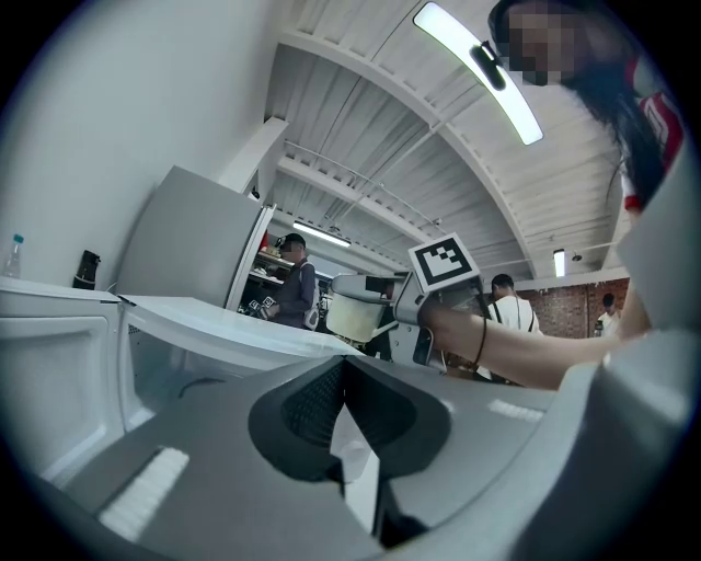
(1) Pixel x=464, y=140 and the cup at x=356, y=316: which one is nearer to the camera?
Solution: The cup at x=356, y=316
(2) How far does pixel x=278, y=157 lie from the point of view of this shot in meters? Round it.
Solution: 1.8 meters
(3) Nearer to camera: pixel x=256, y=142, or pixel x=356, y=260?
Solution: Pixel x=256, y=142
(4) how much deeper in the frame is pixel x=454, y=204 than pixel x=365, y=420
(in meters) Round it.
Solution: 2.0 meters
